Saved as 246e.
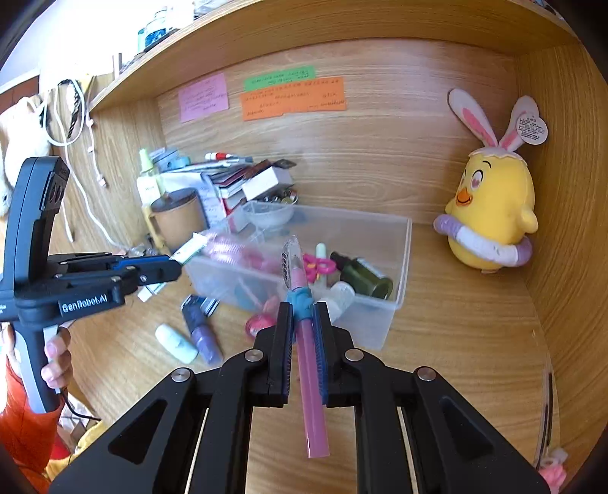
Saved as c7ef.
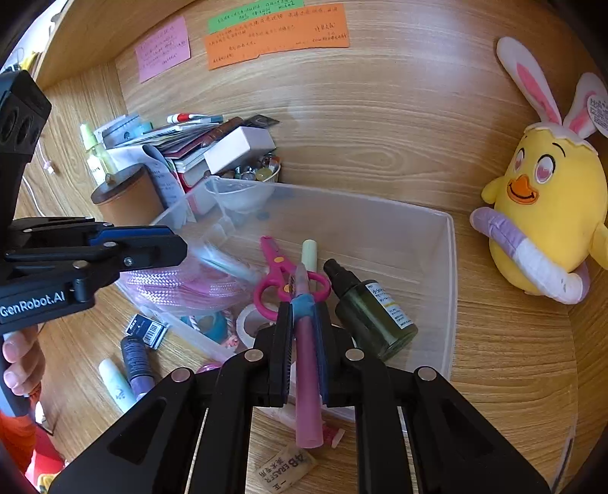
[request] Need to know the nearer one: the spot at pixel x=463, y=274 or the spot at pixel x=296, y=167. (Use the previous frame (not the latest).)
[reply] The spot at pixel x=463, y=274
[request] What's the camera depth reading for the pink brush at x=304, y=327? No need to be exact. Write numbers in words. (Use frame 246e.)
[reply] Eleven centimetres
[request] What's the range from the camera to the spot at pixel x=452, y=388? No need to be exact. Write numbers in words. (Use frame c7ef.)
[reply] Five centimetres
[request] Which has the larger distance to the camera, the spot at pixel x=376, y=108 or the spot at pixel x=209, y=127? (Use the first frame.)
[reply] The spot at pixel x=209, y=127
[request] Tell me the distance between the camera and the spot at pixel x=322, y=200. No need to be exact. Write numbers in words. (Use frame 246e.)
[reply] Forty-six centimetres
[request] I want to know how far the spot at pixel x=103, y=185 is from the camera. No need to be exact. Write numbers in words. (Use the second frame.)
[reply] Twenty-three centimetres
